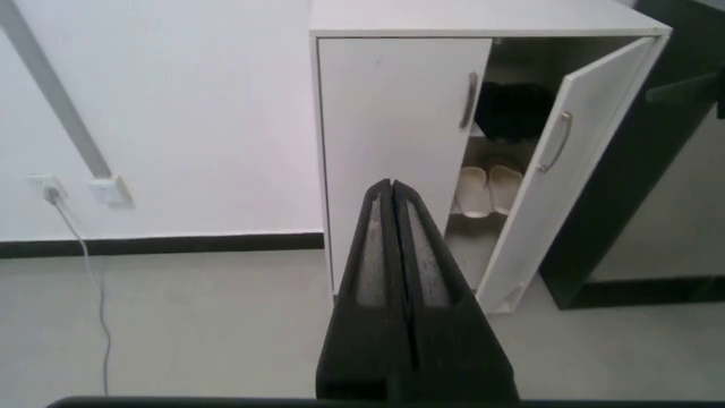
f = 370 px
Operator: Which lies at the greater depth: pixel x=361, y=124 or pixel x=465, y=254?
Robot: Between pixel x=465, y=254 and pixel x=361, y=124, the one that lies farther from the camera is pixel x=465, y=254.
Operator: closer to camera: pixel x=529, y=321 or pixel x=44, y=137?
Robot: Between pixel x=529, y=321 and pixel x=44, y=137, the one that comes first in depth is pixel x=44, y=137.
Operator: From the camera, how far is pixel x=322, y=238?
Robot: From where the picture was taken, pixel x=322, y=238 is about 119.9 cm away.
